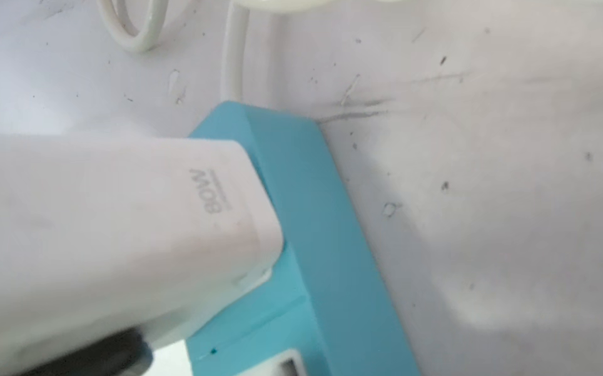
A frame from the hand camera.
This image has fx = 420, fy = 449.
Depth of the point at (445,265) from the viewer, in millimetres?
108 mm.
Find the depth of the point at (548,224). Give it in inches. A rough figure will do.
4 in.
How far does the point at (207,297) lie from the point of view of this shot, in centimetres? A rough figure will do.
9 cm.
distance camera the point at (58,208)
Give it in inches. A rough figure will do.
3 in.
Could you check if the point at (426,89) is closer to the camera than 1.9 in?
No.
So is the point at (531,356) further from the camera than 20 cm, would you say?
No.
